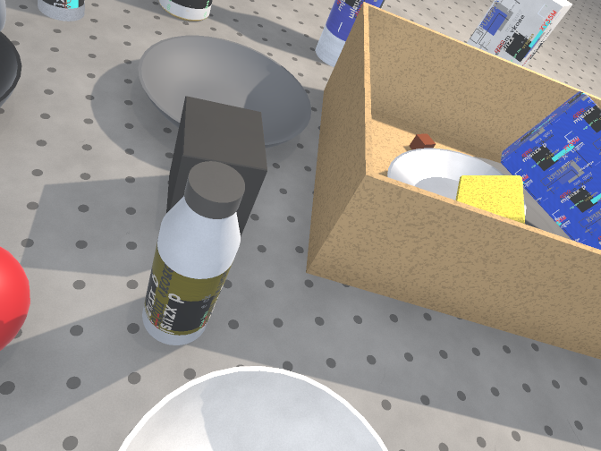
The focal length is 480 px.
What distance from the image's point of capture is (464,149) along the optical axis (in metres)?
0.64

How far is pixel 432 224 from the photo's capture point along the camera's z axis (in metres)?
0.36

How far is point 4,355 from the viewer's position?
293mm

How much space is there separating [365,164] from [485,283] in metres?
0.16

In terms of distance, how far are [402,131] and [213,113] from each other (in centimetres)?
31.9

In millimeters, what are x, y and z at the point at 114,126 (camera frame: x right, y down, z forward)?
(-176, -93, 452)

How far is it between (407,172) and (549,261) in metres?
0.19

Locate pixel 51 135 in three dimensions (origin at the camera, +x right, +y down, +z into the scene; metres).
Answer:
(-0.218, -0.079, 0.418)

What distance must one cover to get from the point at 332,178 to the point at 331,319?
12.3 cm

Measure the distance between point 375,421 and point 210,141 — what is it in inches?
9.25

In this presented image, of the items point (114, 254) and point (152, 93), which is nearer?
point (114, 254)

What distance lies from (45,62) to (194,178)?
0.33 m

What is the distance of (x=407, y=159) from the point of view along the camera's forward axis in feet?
1.75

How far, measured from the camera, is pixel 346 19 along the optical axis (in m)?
0.63

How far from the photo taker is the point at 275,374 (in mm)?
291

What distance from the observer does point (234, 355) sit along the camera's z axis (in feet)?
1.13

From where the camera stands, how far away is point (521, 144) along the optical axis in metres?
0.51

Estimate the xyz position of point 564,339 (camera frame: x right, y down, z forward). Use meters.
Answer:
(0.248, 0.107, 0.456)

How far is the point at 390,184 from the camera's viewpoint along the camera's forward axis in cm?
33.8
